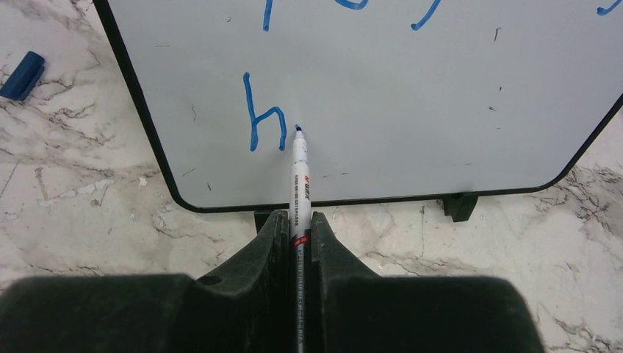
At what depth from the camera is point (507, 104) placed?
19.5cm

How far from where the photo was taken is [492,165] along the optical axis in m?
0.23

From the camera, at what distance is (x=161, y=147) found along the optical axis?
19.2cm

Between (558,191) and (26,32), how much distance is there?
0.49 metres

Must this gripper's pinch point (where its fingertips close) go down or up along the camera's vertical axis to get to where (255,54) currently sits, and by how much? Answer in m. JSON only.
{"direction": "up", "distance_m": 0.081}

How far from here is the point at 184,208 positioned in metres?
0.23

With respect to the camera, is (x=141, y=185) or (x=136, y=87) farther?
(x=141, y=185)

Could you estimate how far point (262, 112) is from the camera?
18.3 cm

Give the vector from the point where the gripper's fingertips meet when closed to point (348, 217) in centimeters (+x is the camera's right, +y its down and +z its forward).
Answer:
(3.5, 1.3, 11.7)

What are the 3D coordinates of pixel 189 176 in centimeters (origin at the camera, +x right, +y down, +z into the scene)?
(-8.2, -0.2, 21.1)

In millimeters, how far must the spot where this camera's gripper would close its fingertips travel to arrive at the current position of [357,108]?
78

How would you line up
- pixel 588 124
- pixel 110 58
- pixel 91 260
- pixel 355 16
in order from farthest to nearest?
pixel 110 58 → pixel 91 260 → pixel 588 124 → pixel 355 16

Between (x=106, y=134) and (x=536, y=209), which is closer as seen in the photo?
(x=106, y=134)

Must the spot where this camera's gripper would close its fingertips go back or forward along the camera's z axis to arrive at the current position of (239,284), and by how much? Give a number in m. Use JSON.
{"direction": "back", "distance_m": 0.085}

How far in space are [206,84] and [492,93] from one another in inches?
6.48

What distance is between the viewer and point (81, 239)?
0.24 m

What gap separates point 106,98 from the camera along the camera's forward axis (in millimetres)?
259

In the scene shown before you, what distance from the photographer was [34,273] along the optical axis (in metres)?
0.23

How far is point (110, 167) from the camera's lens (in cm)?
25.1

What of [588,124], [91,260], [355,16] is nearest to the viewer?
[355,16]

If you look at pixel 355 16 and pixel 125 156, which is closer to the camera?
pixel 355 16

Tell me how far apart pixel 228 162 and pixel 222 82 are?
0.183 ft

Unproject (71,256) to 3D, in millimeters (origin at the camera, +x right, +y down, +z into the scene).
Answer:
(-182, 58, 236)

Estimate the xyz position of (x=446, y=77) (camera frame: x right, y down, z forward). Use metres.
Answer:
(0.075, -0.057, 0.178)

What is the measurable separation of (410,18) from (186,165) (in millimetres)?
155

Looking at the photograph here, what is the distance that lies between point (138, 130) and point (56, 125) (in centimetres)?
6.3

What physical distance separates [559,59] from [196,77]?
19.9 centimetres
